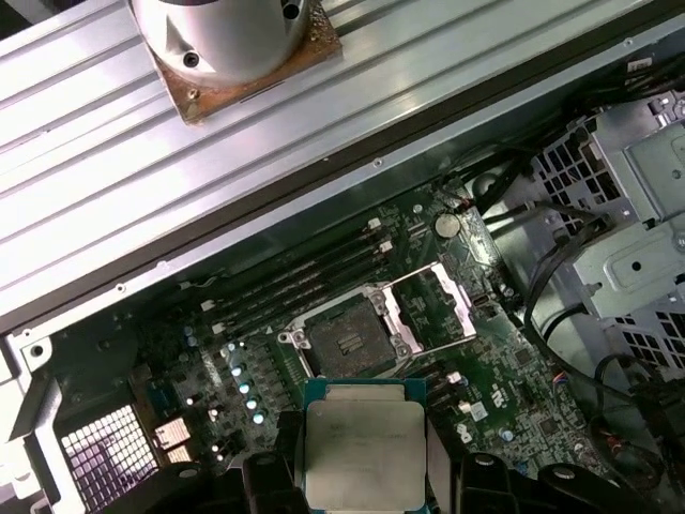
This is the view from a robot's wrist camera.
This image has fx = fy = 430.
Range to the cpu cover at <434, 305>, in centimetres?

About 34.7 cm from the camera.

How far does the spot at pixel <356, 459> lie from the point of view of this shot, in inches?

Estimated at 5.8 in.

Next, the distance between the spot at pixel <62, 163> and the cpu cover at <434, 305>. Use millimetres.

It comes to 350 mm.

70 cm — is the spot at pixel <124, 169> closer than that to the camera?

Yep.

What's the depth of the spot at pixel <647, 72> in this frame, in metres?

0.257 m or so.

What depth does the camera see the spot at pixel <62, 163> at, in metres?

Close to 0.378 m.

